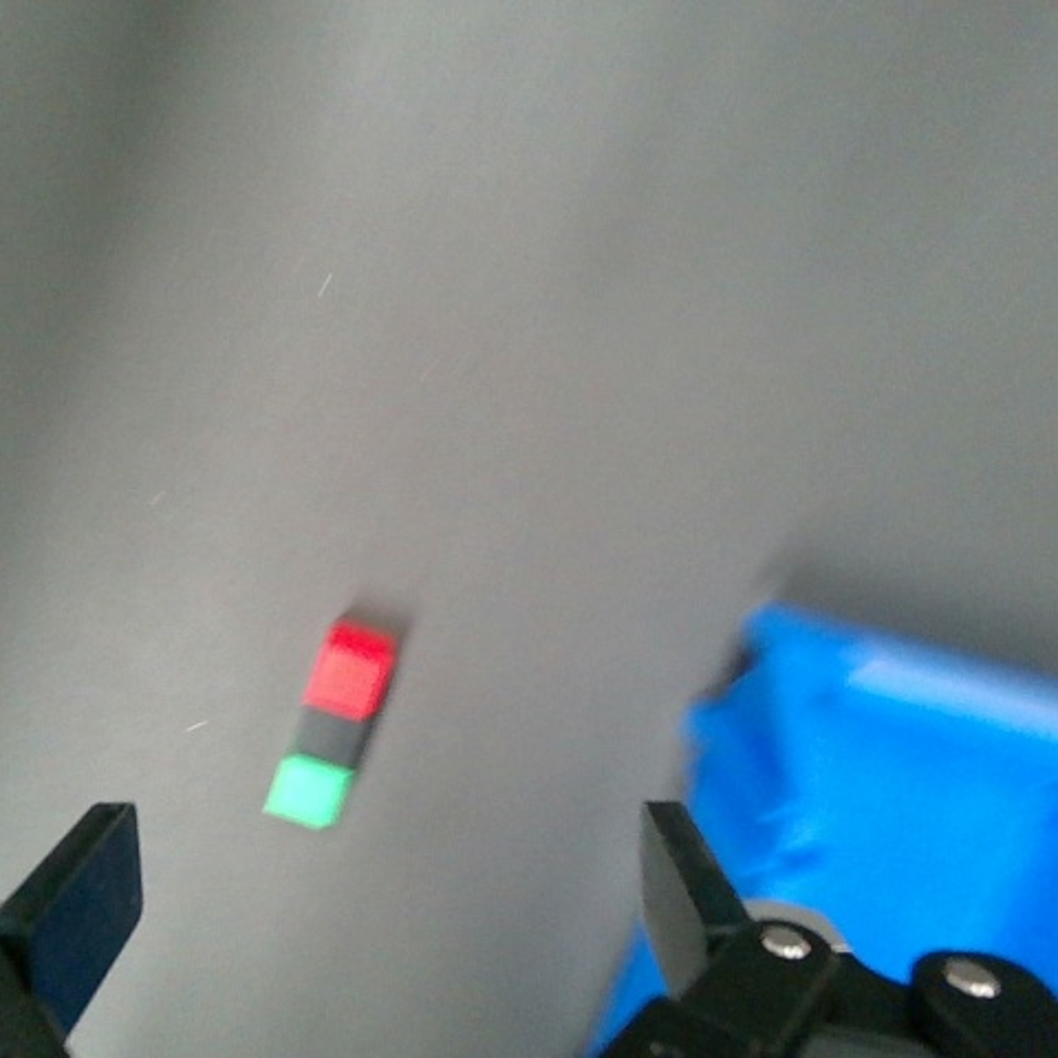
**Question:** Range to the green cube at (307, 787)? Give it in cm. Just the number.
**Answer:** 49.0

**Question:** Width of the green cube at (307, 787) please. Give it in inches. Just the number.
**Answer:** 1.7

